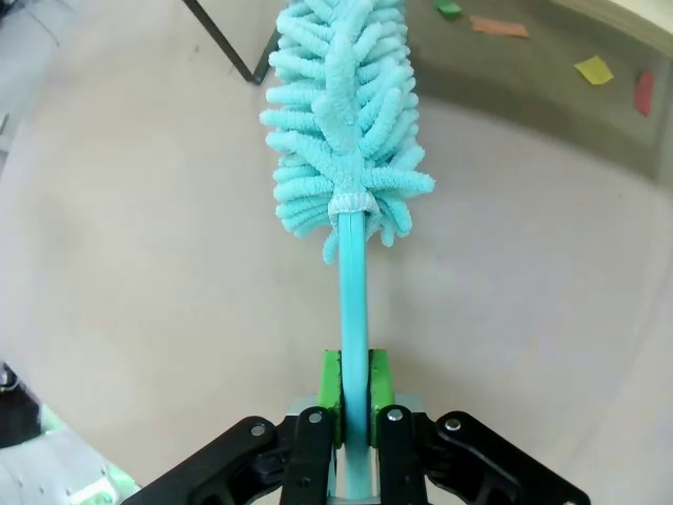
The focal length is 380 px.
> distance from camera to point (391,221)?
5.8 inches.
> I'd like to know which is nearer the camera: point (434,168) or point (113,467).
Point (434,168).
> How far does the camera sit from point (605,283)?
9.0 inches.
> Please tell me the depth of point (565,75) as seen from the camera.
9.9 inches.
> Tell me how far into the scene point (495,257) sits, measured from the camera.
9.9 inches.
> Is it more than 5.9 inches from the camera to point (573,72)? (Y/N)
Y.
